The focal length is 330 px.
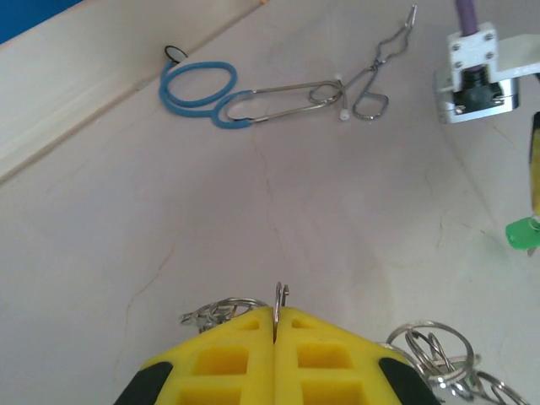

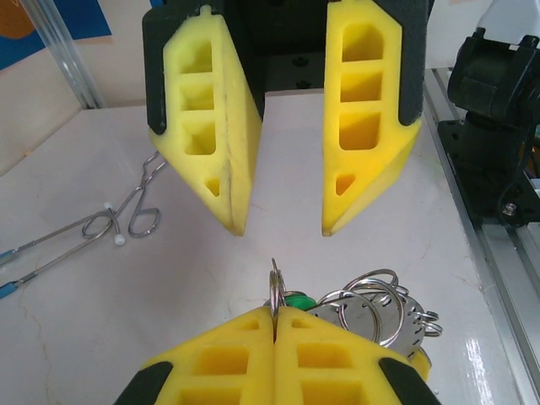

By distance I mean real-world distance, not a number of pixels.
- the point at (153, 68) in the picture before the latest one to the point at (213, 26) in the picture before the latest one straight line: 14.9 centimeters
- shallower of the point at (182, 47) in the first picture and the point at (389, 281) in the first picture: the point at (389, 281) in the first picture
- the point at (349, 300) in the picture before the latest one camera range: 28.1 centimeters
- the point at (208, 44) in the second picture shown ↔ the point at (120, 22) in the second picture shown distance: 72.6 centimeters
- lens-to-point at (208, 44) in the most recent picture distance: 9.8 centimeters
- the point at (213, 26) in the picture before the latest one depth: 62.2 centimeters
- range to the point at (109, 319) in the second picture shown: 32.3 centimeters
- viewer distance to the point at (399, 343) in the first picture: 25.4 centimeters
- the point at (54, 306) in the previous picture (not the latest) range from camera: 32.8 centimeters
